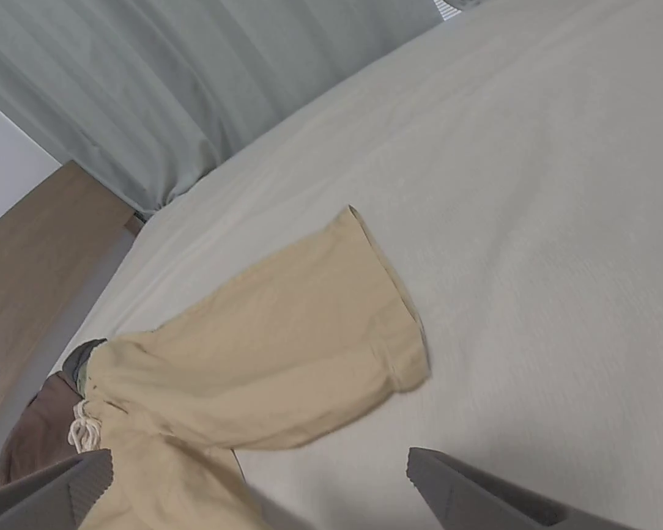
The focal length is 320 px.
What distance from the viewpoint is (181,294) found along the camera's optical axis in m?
0.50

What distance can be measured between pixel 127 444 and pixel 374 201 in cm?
36.5

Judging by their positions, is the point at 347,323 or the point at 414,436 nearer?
the point at 414,436

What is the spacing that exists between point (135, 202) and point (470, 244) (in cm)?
143.7

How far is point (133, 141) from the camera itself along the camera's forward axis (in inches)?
43.26

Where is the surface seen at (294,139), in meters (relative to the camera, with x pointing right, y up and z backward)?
(-0.082, 0.310, -0.757)

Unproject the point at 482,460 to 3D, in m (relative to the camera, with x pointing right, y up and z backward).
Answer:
(0.080, -0.094, -0.138)

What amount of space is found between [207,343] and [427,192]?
0.920 ft

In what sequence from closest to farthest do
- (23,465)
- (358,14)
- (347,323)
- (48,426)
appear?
(347,323) → (23,465) → (48,426) → (358,14)

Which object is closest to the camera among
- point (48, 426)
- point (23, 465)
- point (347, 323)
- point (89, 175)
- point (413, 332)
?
point (413, 332)

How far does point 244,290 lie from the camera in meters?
0.38

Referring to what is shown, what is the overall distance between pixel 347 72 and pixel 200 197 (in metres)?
0.64

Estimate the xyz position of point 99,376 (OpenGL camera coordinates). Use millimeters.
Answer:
(-285, -138, -311)

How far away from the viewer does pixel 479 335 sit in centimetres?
18.7

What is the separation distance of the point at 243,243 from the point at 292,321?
243 millimetres

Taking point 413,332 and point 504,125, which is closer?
point 413,332

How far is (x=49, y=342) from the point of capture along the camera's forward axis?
76.0 cm

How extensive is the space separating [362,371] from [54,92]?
1523 millimetres

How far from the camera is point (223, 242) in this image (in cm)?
54.1

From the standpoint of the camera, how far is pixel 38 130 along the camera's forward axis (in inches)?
37.29

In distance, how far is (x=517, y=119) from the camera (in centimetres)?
31.5

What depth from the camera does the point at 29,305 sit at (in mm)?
734

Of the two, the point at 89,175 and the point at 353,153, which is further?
the point at 89,175
